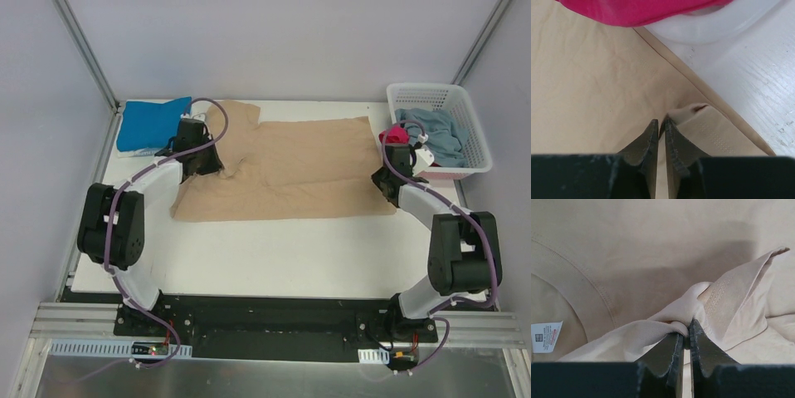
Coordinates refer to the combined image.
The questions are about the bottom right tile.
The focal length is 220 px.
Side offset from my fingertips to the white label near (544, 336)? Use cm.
11.7 centimetres to the left
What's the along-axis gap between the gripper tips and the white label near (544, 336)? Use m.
0.011 metres
